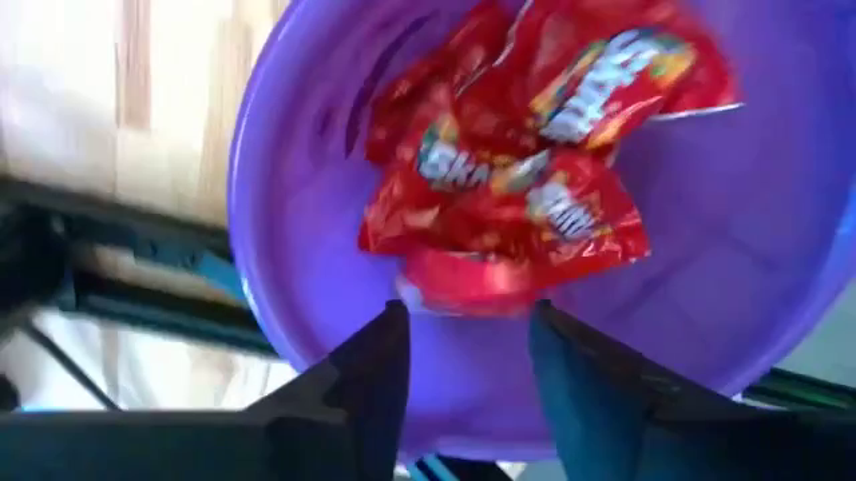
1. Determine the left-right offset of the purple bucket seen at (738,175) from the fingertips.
Right by 9.1cm.
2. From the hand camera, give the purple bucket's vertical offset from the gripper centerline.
Up by 2.8cm.
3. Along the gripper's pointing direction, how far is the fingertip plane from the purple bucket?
4.5cm.
